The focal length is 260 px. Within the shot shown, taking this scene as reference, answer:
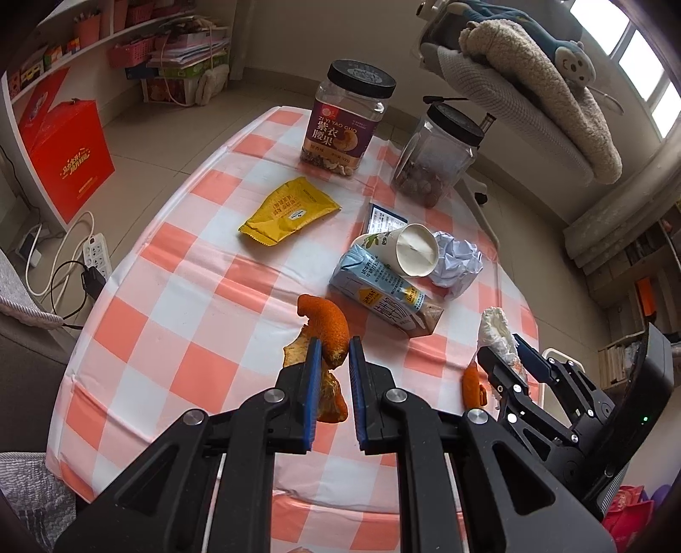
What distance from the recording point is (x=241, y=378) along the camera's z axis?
0.746 ft

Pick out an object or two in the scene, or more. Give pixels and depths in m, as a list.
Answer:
- curled orange peel [326, 328]: 0.130 m

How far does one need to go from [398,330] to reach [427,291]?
77mm

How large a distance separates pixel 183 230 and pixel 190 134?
2.420 ft

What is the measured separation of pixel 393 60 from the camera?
80.7cm

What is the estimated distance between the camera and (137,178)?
594mm

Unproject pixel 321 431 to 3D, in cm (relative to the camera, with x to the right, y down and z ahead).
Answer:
(-1.3, 14.4, 22.3)

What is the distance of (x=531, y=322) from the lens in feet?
1.225

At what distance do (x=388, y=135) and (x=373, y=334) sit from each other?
104.4 centimetres

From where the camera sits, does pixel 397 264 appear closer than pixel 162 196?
Yes

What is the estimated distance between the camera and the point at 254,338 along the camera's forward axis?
0.817 feet

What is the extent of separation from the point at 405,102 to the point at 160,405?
132.7 cm

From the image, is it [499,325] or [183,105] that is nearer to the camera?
[499,325]

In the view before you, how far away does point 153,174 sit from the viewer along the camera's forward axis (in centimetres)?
61.9

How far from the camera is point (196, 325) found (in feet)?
0.778

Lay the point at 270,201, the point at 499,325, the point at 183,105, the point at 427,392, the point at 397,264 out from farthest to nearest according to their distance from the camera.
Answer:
1. the point at 183,105
2. the point at 270,201
3. the point at 427,392
4. the point at 397,264
5. the point at 499,325

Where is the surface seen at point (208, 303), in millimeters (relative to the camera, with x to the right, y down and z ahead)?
(-132, 22, 251)

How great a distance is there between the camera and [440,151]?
32.1cm
